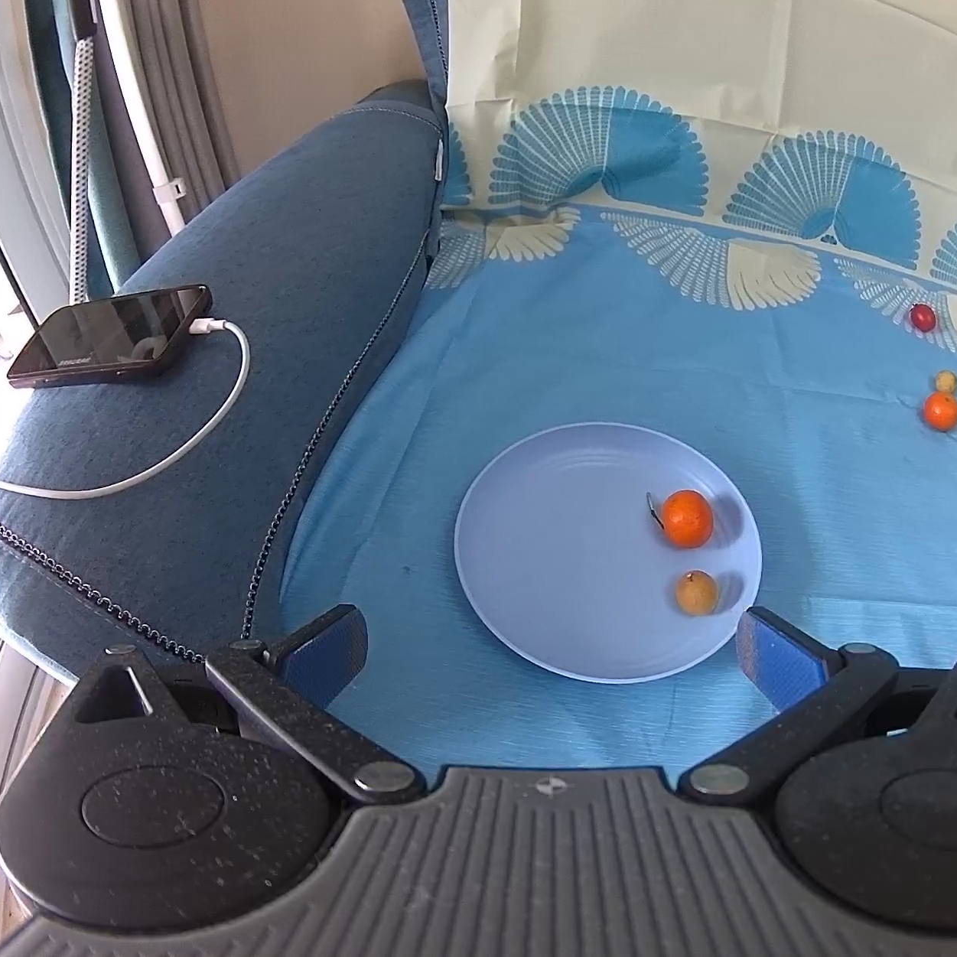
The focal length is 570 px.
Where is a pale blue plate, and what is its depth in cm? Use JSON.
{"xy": [564, 561], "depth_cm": 36.2}
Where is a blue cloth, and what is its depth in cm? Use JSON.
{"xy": [909, 541], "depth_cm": 37.6}
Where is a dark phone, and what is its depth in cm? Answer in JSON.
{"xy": [131, 336], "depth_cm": 25.6}
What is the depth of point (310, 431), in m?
0.378
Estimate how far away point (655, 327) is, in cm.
51.7
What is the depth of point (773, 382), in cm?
48.1
